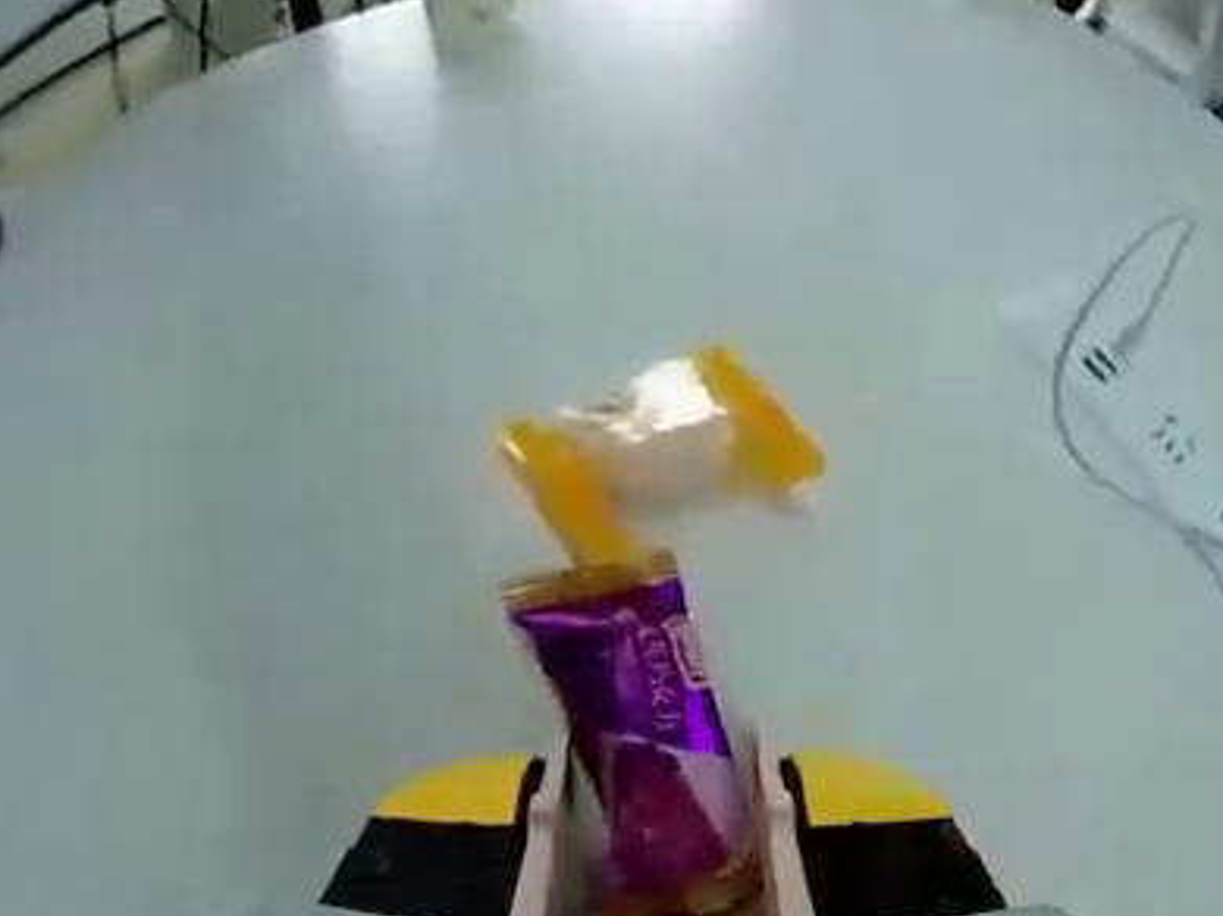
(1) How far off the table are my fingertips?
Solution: 20 mm
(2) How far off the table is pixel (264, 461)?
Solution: 0 mm
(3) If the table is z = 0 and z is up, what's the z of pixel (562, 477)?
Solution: 15 mm
